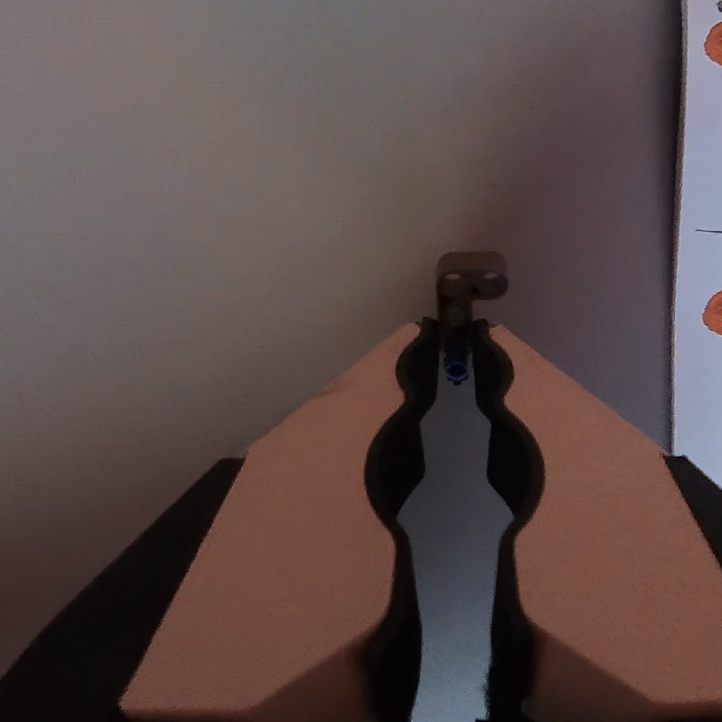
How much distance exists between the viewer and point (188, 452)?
158mm

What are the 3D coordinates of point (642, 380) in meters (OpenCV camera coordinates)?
(0.073, 0.005, 0.162)

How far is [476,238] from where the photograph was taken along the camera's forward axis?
0.16 m

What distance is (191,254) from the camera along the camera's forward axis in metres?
0.16

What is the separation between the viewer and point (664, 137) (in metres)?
0.17

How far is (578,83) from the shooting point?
0.17 metres

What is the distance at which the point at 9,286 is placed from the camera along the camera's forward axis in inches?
6.30

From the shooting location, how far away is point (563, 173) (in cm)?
16.5

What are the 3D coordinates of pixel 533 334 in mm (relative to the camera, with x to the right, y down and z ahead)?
(44, -7, 162)

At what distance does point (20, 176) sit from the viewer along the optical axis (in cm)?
16.2

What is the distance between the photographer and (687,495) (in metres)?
0.08

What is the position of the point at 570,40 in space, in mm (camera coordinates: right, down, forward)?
(55, -82, 168)
